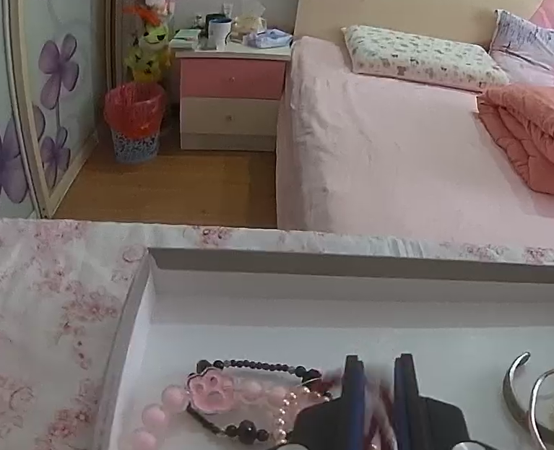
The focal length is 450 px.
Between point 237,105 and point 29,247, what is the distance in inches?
63.02

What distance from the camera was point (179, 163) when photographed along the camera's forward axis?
184.4 cm

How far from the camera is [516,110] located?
1.173m

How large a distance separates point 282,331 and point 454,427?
166 millimetres

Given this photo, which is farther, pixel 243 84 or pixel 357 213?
pixel 243 84

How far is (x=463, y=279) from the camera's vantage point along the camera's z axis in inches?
10.02

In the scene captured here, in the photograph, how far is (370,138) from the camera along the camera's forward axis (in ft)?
3.780

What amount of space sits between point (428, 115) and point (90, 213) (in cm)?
122.9

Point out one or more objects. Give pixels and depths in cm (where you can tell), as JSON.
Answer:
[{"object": "white tray", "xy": [381, 296], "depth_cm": 25.6}, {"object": "pink bed", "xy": [417, 137], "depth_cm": 119.2}, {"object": "red bin", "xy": [136, 123], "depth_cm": 171.6}, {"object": "nightstand", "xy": [230, 94], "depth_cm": 178.2}, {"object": "dark red beaded bracelet", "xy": [378, 426]}, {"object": "pink paw charm", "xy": [211, 390], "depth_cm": 19.4}]

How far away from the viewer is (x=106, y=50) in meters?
1.907

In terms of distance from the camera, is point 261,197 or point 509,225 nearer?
point 509,225

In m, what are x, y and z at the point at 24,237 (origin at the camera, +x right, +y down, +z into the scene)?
(-0.192, 0.005, 0.295)

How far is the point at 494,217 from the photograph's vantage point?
2.971 feet

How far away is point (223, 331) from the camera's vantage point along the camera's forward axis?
238mm

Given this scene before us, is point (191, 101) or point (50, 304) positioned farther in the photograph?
point (191, 101)

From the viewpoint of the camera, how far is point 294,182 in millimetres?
1138

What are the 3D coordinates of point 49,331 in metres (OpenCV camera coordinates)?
(-0.137, 0.057, 0.232)

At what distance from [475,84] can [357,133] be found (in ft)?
2.415
